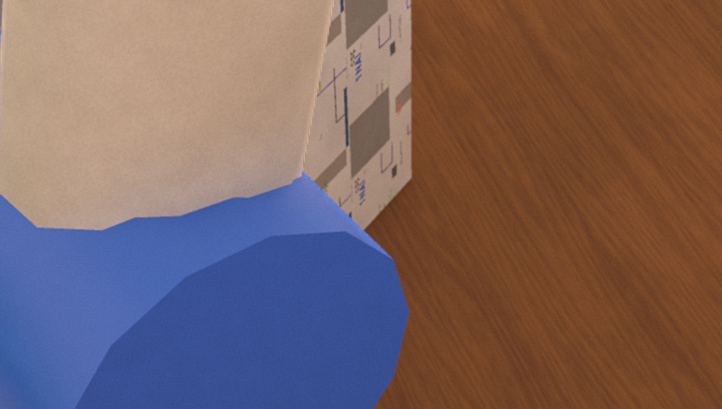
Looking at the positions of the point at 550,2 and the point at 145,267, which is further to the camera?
the point at 550,2

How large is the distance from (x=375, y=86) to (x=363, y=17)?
0.134ft

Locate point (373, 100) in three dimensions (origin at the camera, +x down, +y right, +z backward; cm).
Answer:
(-4.3, 0.5, -66.3)

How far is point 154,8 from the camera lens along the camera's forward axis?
353 millimetres

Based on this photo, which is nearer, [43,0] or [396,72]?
[43,0]

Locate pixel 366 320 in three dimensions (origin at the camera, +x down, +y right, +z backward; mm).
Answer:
(30, 1, -422)

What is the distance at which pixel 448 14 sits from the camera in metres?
0.82

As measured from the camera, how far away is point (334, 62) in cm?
62.1

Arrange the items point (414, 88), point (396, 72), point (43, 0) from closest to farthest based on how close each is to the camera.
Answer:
point (43, 0) → point (396, 72) → point (414, 88)

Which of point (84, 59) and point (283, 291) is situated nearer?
point (84, 59)

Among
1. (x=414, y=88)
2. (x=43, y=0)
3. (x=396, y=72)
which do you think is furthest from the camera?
(x=414, y=88)

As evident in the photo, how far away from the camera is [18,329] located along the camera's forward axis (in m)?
0.39

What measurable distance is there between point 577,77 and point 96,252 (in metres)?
0.43

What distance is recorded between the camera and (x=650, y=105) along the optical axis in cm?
76.1

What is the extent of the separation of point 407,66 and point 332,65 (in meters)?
0.07

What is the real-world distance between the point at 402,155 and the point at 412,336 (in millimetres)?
91

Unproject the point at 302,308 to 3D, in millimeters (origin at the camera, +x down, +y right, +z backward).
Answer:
(26, -15, -403)

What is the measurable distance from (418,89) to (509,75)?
0.04 meters

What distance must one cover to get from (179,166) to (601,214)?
1.188 ft

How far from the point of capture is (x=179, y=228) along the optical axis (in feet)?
1.25

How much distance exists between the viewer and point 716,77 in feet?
2.54

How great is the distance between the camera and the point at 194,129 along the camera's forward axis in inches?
14.64

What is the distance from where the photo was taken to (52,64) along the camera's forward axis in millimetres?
369
